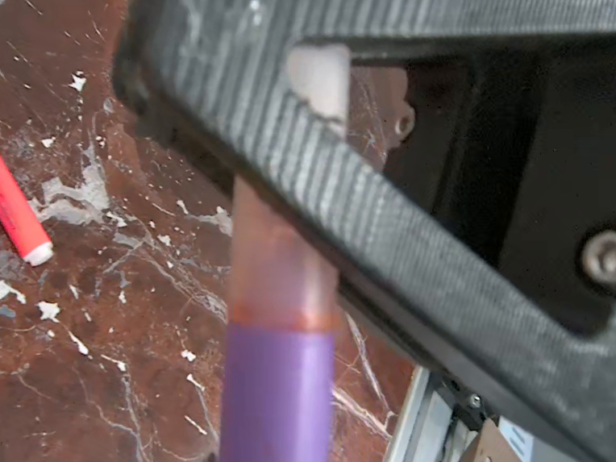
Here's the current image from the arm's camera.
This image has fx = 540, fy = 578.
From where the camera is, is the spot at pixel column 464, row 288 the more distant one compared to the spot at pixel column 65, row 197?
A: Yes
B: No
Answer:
B: No
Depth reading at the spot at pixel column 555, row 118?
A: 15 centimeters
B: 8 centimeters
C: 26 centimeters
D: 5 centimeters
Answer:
B: 8 centimeters
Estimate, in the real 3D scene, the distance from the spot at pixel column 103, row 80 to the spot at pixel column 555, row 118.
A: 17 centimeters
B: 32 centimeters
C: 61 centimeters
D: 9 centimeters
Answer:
B: 32 centimeters
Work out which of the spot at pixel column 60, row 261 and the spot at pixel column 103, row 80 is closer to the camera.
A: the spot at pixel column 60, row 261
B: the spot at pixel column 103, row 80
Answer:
A: the spot at pixel column 60, row 261
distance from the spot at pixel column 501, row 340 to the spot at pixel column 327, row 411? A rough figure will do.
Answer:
2 centimeters
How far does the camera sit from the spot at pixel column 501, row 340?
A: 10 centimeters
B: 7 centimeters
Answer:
B: 7 centimeters
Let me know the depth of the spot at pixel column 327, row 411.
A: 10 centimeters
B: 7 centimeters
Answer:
B: 7 centimeters
